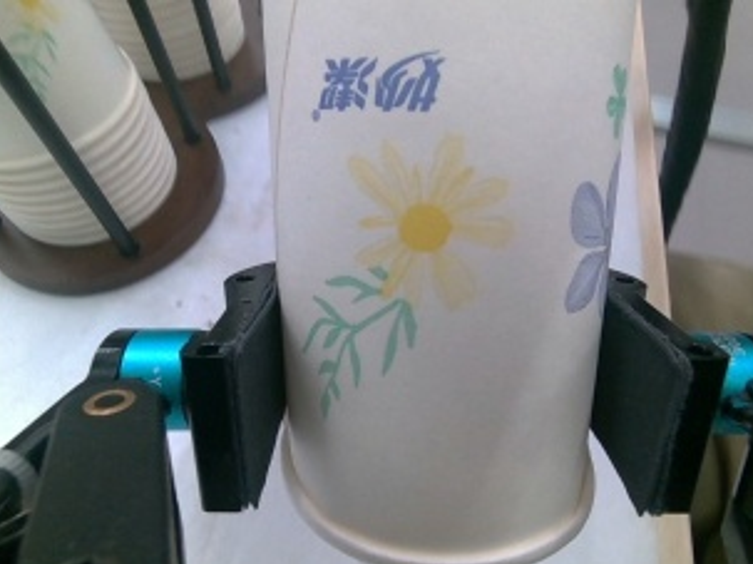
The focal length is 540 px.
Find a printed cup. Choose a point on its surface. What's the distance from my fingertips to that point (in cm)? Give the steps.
Where the fingertips would meet: pixel (426, 333), depth ≈ 11.4 cm
Printed cup: pixel (448, 113), depth ≈ 5.9 cm
Ahead = object depth - fingertip depth = 5.9 - 11.4 = -5.5 cm
Right of the fingertips ≈ -0.2 cm
Down from the fingertips ≈ -2.8 cm
Straight-line distance = sqrt(ahead^2 + right^2 + down^2) = sqrt((-5.5)^2 + (-0.2)^2 + (-2.8)^2) = 6.2 cm
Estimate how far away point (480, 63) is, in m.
0.058
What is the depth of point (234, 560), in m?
0.168
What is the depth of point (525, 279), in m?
0.064
